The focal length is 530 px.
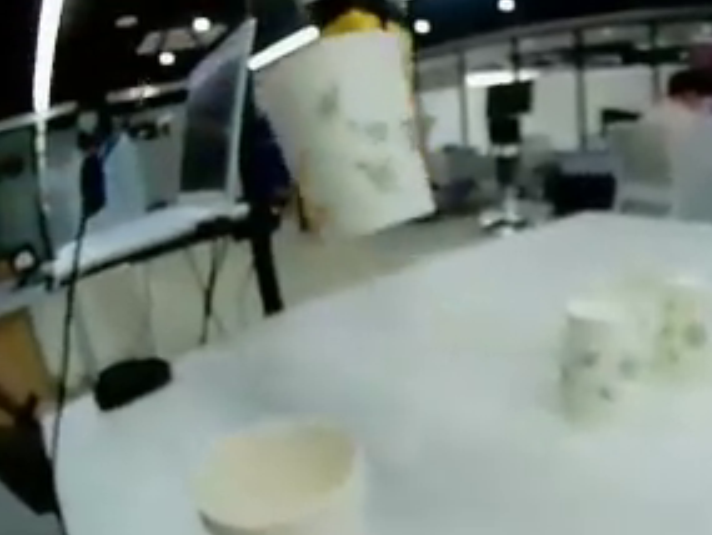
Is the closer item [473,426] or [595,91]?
[473,426]

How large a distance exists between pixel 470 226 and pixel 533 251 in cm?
458.0

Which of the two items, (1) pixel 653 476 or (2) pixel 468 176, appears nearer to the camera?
(1) pixel 653 476

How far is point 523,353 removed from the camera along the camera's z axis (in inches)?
18.81

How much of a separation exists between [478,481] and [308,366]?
0.264m

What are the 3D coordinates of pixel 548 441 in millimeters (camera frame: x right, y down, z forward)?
(128, 119, 328)

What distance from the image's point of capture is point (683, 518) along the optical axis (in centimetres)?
22.2

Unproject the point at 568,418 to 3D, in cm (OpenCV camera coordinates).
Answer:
(15.2, 11.0, 34.9)

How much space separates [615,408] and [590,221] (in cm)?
87.0

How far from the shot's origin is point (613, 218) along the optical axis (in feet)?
3.595

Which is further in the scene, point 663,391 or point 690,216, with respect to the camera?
point 690,216

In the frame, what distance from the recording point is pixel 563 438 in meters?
0.327

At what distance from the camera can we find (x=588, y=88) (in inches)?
208.35

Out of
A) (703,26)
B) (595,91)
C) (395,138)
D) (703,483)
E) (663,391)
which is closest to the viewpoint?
(395,138)

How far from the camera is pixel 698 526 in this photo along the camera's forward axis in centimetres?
21.2

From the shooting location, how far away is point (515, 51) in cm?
536.9

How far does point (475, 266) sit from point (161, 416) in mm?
536

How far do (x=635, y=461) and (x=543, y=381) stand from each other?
0.442ft

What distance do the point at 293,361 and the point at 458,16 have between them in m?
6.005

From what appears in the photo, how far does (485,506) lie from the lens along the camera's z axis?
0.277 meters

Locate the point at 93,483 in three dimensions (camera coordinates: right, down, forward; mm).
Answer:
(-232, 161, 377)

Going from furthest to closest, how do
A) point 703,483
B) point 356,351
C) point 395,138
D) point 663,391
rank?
point 356,351 → point 663,391 → point 703,483 → point 395,138

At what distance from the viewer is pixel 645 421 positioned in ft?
1.062
